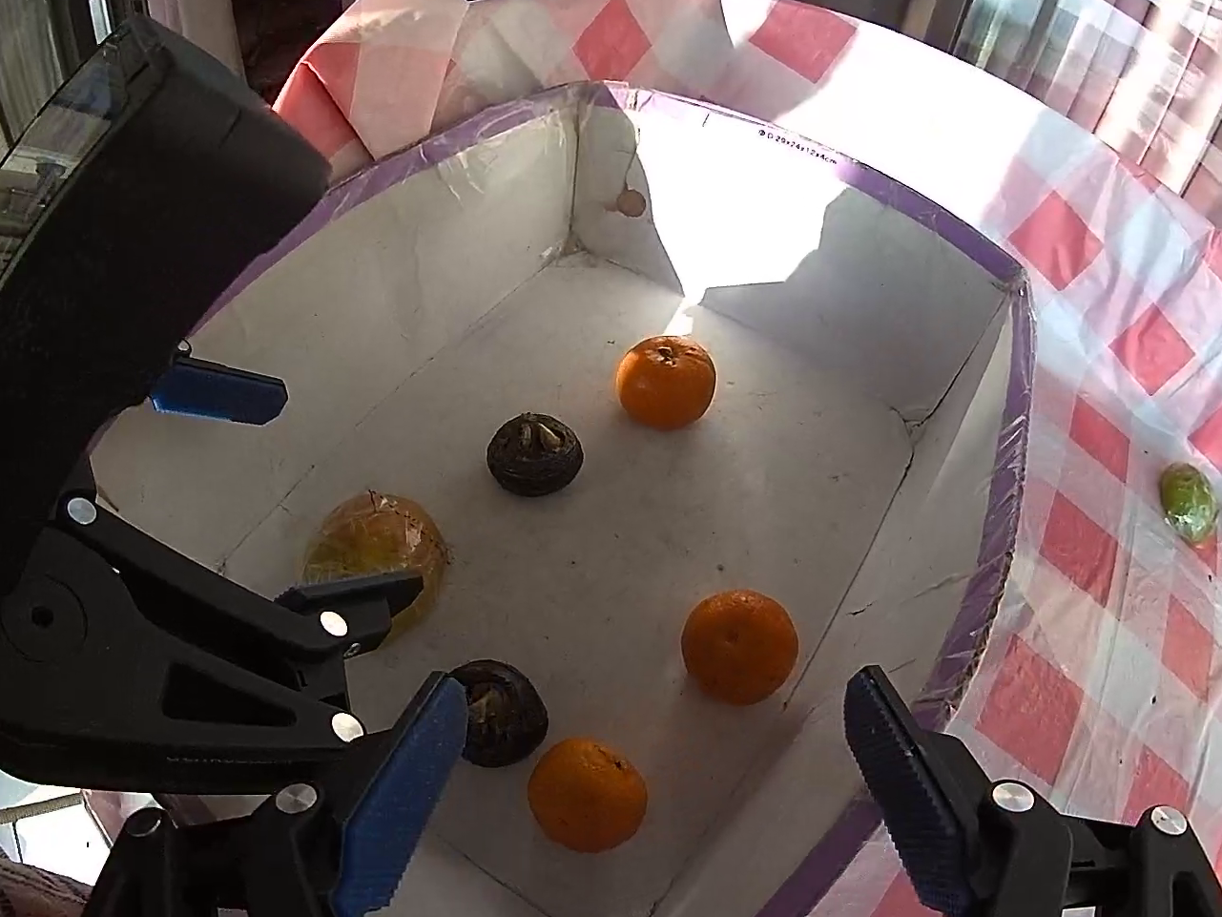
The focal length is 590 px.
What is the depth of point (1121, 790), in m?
0.208
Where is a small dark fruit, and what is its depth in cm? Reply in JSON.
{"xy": [509, 722], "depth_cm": 18.8}
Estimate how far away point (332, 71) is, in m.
0.148
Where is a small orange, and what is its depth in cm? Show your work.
Position in the image: (663, 383)
Endpoints: (615, 383), (715, 383)
Span in pixels = 715 - 615 = 100 px
True span ≈ 4.5 cm
Distance = focal length · true span / span in pixels = 590 · 4.5 / 100 = 26.6 cm
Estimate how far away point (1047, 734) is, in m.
0.222
